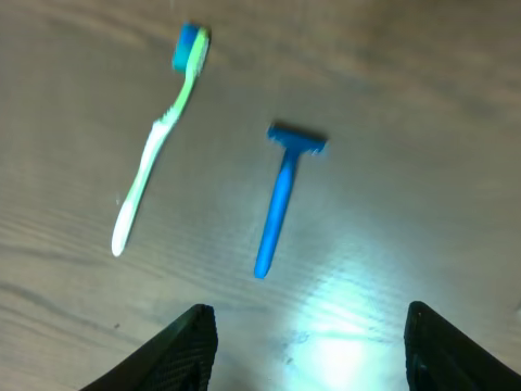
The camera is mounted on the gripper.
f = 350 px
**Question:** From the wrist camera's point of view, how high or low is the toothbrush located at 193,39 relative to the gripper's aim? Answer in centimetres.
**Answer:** 6.3 cm up

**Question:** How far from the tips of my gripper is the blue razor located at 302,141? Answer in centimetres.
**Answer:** 15.8 cm

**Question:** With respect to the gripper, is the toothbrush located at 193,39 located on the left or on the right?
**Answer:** left

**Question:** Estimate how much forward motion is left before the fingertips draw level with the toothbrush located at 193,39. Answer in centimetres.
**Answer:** 18.4 cm

